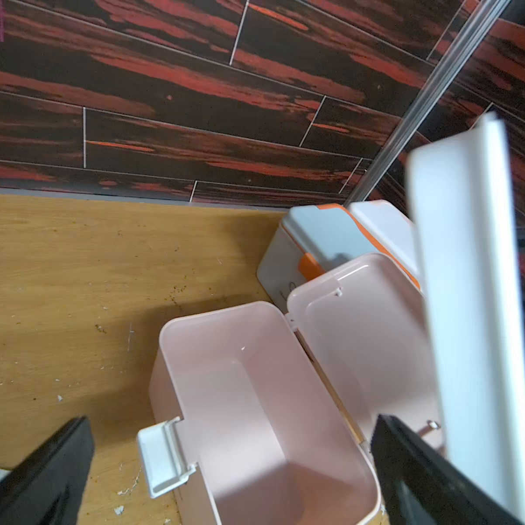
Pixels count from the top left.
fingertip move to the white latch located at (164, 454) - 5.1 centimetres to the left, 15.1 centimetres down, 8.8 centimetres forward
